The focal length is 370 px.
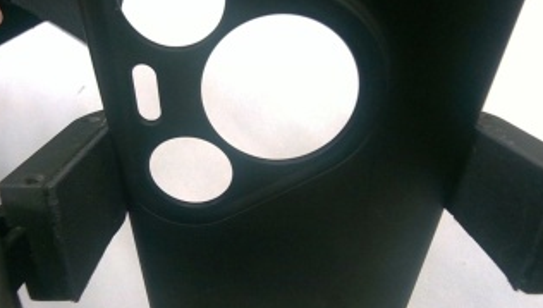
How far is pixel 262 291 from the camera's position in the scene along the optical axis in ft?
0.316

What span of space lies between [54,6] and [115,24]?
0.065 meters

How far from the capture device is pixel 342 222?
86 millimetres

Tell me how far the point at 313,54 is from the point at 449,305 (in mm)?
183

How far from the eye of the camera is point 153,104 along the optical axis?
27.7 centimetres

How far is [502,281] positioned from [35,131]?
318 mm

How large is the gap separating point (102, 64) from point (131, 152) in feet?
0.065

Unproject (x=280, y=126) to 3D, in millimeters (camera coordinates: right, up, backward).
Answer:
(6, 18, -240)

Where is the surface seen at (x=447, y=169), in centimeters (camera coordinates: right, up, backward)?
(3.8, -0.3, -8.2)

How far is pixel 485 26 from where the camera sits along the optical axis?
2.64 inches

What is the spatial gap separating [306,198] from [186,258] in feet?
0.111

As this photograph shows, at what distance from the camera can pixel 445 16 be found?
0.067 meters

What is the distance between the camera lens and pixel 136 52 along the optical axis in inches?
2.81

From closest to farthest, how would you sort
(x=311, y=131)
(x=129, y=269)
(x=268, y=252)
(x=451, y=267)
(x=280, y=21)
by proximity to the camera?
(x=268, y=252), (x=451, y=267), (x=129, y=269), (x=311, y=131), (x=280, y=21)

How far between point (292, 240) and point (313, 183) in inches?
0.61

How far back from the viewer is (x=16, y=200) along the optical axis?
6.0 centimetres

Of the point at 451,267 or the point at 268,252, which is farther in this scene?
the point at 451,267

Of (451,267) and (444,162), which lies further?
(451,267)

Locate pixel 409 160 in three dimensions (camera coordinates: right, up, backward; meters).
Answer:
(0.029, -0.001, -0.080)

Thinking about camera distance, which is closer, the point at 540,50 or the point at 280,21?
the point at 540,50

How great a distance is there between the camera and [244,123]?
0.249 meters

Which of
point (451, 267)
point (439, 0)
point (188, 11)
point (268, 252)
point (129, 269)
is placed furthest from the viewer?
point (188, 11)

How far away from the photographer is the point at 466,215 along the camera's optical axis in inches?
3.39
